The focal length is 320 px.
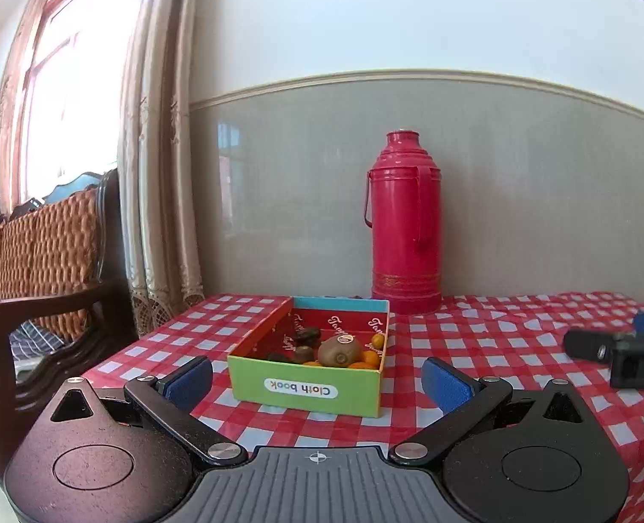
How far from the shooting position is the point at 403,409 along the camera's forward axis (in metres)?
0.310

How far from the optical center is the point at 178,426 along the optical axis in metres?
0.065

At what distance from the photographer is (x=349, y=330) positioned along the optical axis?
0.534 metres

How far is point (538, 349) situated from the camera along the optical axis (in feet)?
1.315

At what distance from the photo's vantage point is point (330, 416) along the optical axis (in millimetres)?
305

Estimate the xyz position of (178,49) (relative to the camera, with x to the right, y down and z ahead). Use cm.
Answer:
(-40.0, -60.9, 68.6)

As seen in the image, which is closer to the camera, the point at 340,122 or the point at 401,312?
the point at 401,312

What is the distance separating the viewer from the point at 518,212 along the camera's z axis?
66.5cm

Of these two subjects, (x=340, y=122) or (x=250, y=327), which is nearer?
(x=250, y=327)

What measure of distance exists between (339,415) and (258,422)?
8.5cm

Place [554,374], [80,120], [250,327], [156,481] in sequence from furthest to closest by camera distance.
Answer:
1. [80,120]
2. [250,327]
3. [554,374]
4. [156,481]

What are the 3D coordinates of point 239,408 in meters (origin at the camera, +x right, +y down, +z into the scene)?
(-0.093, 0.164, 0.321)

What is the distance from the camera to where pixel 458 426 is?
0.066 metres

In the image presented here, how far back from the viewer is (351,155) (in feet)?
2.411

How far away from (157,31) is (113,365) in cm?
86.2

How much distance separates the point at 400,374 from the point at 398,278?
0.822 feet

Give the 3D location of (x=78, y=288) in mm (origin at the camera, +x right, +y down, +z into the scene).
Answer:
(-661, 61, 675)

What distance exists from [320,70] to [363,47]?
0.432 feet

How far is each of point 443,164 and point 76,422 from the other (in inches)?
30.52

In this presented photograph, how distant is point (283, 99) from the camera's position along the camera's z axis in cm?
74.9

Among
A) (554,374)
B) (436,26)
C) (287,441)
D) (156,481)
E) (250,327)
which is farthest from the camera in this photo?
(436,26)

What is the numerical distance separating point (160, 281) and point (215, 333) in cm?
30.7

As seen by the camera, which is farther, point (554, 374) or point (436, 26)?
point (436, 26)
